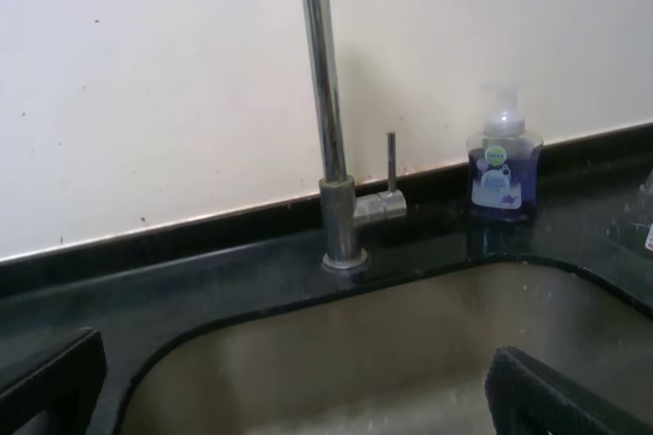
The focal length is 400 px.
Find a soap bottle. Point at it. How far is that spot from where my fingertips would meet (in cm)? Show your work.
Where the fingertips would meet: pixel (297, 361), depth ≈ 9.7 cm
Soap bottle: pixel (503, 146), depth ≈ 48.4 cm
Ahead = object depth - fingertip depth = 48.4 - 9.7 = 38.7 cm
Right of the fingertips ≈ 25.5 cm
Down from the fingertips ≈ -12.6 cm
Distance = √(ahead² + right² + down²) = √(38.7² + 25.5² + (-12.6)²) = 48.0 cm
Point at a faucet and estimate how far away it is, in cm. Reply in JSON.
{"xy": [350, 212], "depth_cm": 42.3}
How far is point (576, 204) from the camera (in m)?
0.505
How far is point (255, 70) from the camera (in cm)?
45.6
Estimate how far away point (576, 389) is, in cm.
7.5
